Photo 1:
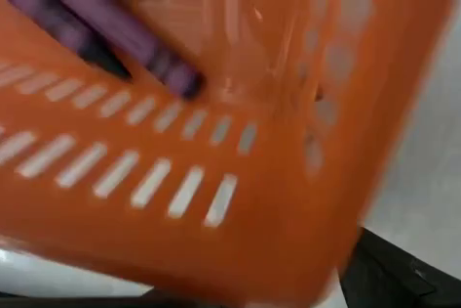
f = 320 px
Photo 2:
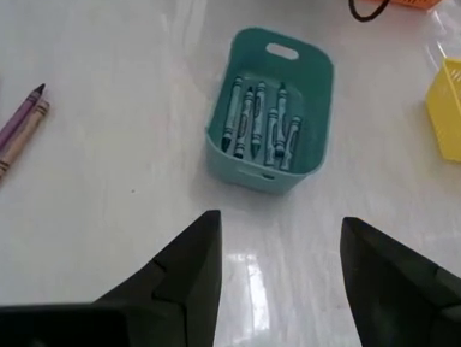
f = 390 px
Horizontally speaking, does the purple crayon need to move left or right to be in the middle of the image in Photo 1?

right

